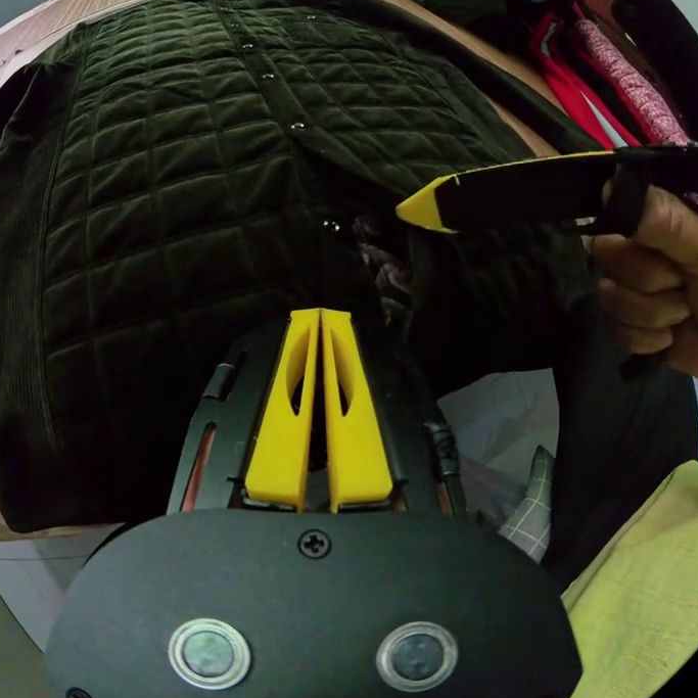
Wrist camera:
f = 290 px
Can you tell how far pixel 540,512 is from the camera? In this image, the depth of pixel 540,512 is roughly 29.7 cm.
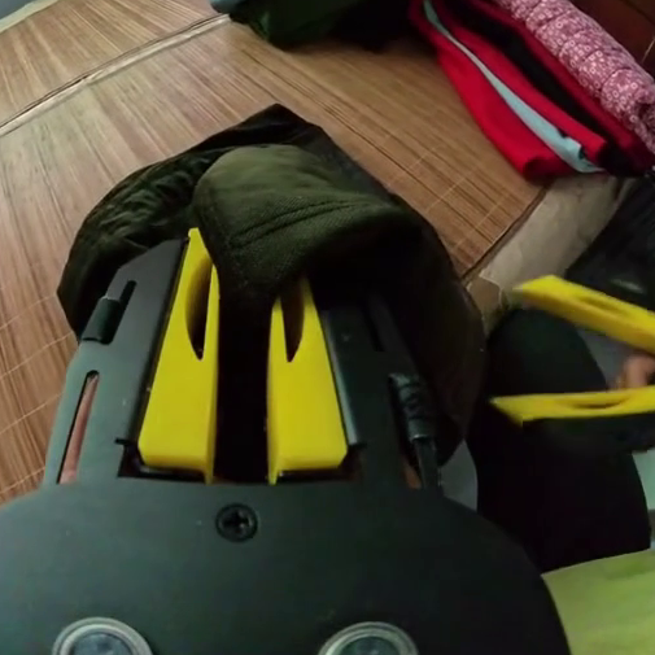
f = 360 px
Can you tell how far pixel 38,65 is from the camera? In this image, the depth of pixel 38,65 is roughly 51.3 cm.
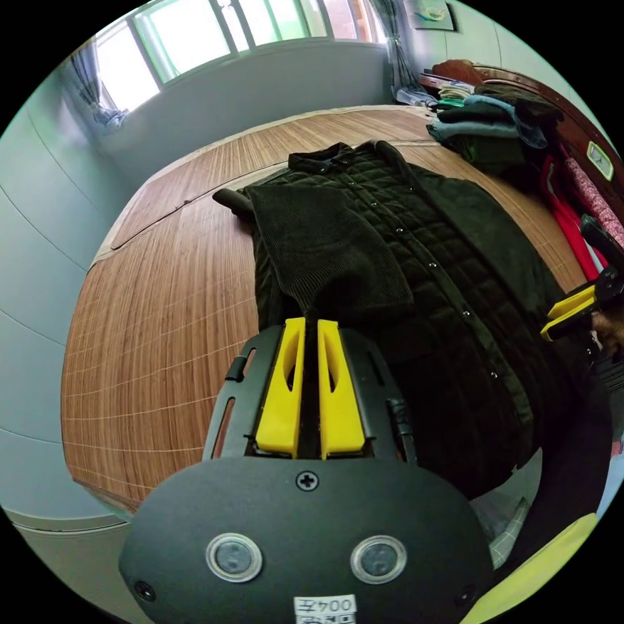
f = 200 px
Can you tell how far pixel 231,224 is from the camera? In this image, the depth of pixel 231,224 is roughly 39.6 cm.
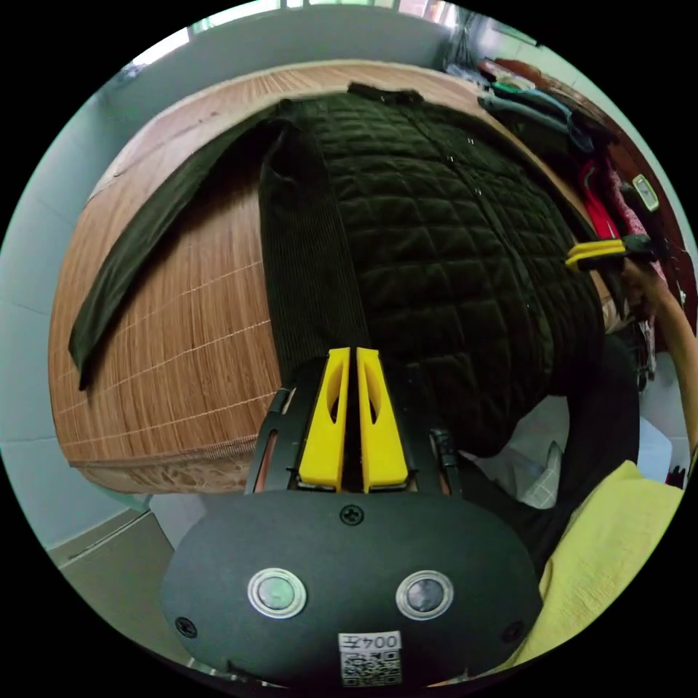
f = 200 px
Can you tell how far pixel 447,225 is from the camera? In this image, the depth of pixel 447,225 is roughly 18.7 cm.
